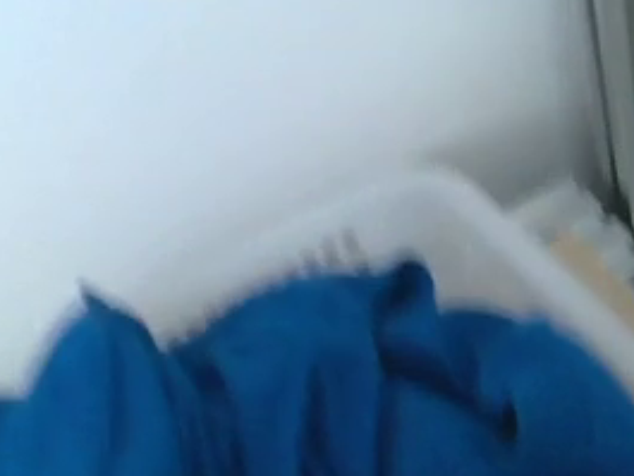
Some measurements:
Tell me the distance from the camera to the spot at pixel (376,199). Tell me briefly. Roughly 43 cm from the viewpoint.
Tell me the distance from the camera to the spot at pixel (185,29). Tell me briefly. Roughly 49 cm from the viewpoint.
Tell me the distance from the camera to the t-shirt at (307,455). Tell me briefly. Roughly 31 cm from the viewpoint.
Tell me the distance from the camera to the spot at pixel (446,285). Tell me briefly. Roughly 44 cm from the viewpoint.
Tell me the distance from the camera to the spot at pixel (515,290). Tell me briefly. Roughly 38 cm from the viewpoint.
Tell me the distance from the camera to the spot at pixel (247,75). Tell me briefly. Roughly 52 cm from the viewpoint.
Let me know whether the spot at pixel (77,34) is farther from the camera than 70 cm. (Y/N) N
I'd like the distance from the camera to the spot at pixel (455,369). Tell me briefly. Estimated at 32 cm.
